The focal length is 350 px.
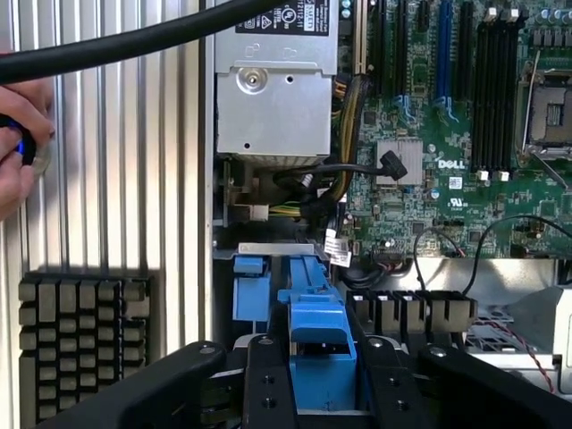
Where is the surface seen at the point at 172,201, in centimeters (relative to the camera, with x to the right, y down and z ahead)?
(-11.6, -1.7, 36.0)

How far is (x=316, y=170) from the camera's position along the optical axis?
0.847ft

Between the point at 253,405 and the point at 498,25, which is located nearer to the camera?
the point at 253,405

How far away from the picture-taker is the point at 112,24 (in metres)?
0.344

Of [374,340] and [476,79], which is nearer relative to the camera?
[374,340]

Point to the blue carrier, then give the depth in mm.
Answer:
(317, 314), 114 mm

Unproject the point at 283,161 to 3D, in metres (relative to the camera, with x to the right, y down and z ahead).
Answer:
(-0.001, -0.036, 0.224)

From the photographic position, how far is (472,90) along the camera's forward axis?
1.115 ft

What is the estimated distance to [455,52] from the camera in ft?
1.101

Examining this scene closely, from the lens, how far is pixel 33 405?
33.9 cm

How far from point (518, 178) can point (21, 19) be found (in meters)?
0.515

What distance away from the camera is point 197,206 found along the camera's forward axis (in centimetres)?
35.9

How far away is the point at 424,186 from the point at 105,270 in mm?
337

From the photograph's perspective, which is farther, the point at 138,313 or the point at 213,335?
the point at 138,313

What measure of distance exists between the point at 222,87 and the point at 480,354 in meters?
0.275

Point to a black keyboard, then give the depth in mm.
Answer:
(80, 344), 333 mm

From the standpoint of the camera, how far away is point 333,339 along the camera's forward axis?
0.358 feet

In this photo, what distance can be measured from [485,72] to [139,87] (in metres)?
0.342

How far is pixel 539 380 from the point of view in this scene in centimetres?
27.9
